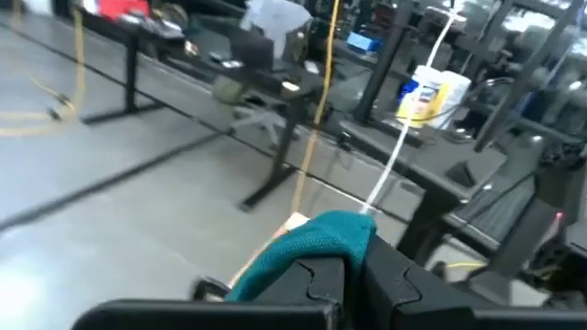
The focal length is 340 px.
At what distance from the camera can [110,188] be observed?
79.54 inches

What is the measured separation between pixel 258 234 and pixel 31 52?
298.1 cm

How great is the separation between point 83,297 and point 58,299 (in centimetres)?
8.6

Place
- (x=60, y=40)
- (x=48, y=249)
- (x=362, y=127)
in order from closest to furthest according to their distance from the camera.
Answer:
(x=362, y=127) < (x=48, y=249) < (x=60, y=40)

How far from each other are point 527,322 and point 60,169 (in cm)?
245.1

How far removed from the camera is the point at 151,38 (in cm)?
207.1

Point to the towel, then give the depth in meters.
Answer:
(312, 243), 0.079 meters

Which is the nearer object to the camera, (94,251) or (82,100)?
(94,251)

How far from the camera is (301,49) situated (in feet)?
9.75

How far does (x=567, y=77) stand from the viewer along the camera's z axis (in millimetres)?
2817

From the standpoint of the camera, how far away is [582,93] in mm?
2795

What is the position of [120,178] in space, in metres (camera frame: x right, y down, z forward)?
(-1.055, 0.084, 2.112)

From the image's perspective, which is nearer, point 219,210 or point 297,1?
point 219,210

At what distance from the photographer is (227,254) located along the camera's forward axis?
1813mm

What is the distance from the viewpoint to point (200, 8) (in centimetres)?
369.7

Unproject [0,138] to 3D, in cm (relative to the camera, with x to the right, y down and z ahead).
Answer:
(-177.9, -15.8, 214.0)

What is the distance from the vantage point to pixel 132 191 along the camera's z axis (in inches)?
80.69

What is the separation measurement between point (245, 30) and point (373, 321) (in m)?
2.18
